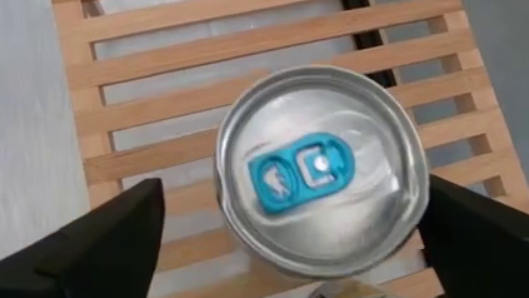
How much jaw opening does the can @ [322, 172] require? approximately 48 mm
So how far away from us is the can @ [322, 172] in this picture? approximately 93 mm
